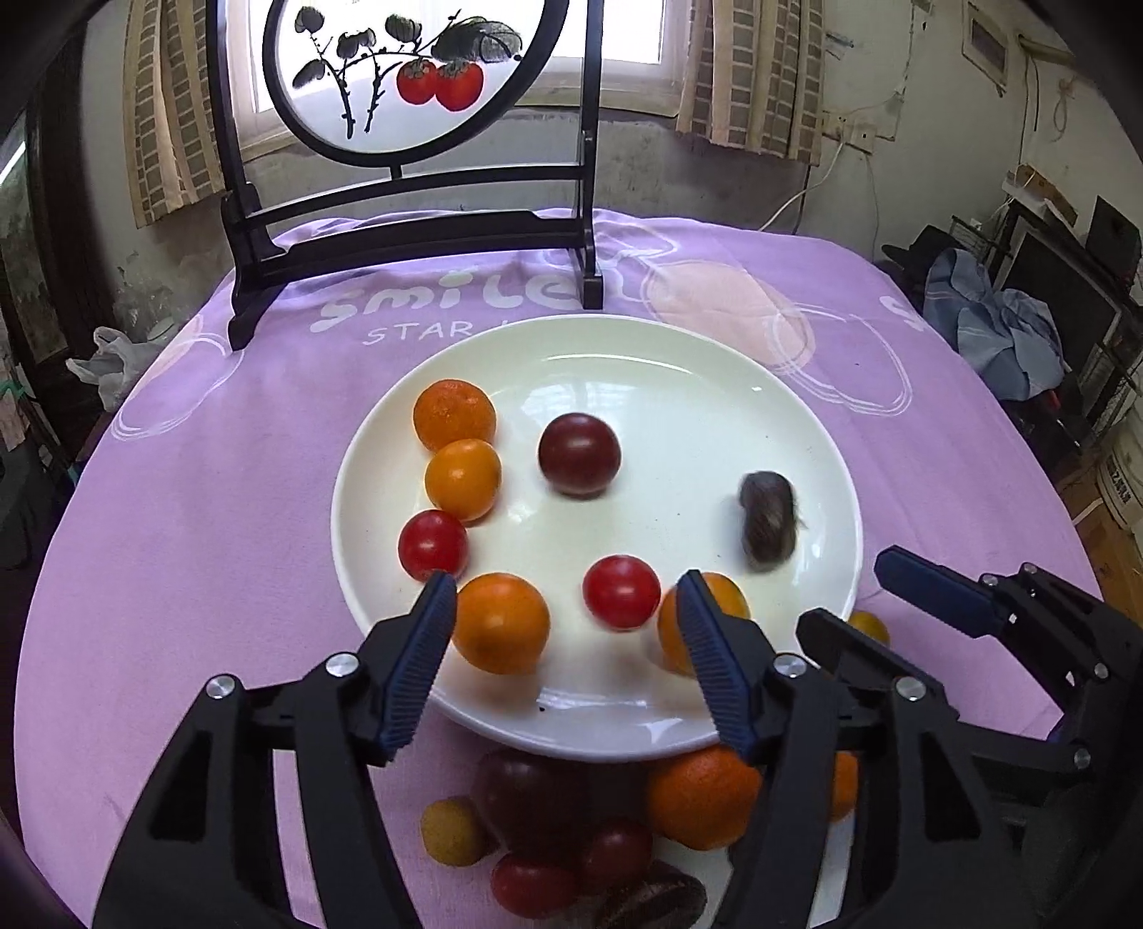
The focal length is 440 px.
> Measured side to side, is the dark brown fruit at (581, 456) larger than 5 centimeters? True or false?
False.
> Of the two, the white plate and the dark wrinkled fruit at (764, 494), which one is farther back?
white plate
